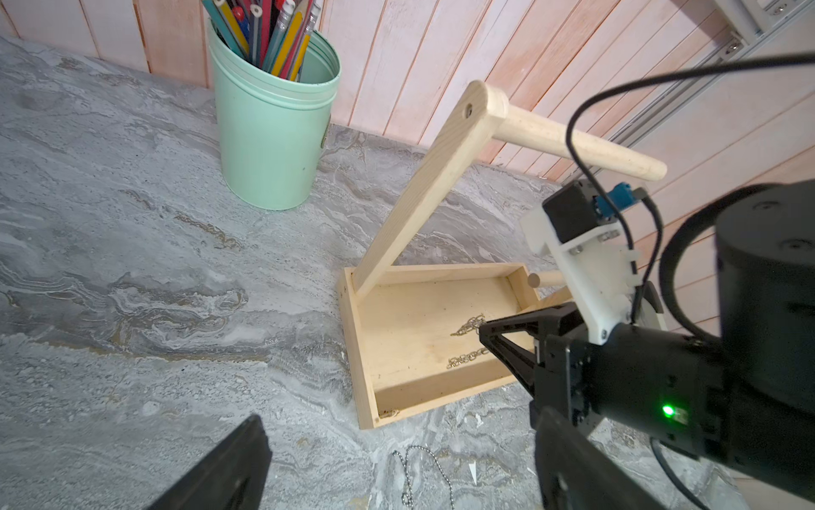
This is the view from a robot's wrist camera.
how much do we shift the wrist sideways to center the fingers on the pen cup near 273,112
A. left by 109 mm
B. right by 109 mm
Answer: A.
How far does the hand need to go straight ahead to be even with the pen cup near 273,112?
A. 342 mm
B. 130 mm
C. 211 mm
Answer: C.
